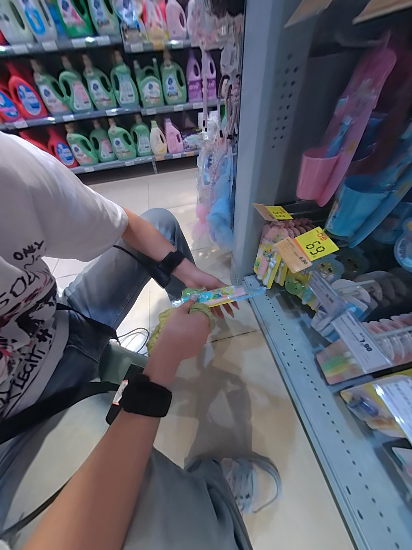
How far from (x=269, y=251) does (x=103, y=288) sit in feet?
1.536

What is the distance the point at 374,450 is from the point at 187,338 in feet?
1.670

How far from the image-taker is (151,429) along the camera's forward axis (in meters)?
0.186

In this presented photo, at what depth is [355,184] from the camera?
0.284 m

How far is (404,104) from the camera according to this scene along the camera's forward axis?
26.8 centimetres

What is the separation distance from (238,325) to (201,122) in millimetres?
2045

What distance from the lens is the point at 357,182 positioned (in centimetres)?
28.2

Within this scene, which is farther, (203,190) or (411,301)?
(203,190)

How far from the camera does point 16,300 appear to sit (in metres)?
0.184

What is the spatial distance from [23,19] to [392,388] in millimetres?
2515

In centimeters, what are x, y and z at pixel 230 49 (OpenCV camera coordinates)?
(6.1, -56.5, 43.8)

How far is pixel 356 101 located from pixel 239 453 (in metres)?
0.863

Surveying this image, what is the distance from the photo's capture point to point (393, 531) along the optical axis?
1.043ft

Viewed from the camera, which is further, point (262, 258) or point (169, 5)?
point (169, 5)

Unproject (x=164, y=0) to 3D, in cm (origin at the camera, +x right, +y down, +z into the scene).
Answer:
(-27.3, -181.7, 115.5)

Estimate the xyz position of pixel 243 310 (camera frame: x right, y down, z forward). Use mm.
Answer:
(174, 167, 815)

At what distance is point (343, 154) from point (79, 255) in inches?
20.86

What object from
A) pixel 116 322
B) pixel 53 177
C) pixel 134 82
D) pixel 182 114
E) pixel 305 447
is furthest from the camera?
pixel 182 114

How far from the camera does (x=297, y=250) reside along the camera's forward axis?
1.199ft

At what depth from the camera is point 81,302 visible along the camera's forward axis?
15.91 inches

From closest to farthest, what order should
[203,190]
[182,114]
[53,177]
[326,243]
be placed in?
[53,177], [326,243], [203,190], [182,114]

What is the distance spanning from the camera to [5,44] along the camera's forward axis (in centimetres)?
122.8

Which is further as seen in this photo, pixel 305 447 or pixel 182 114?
pixel 182 114
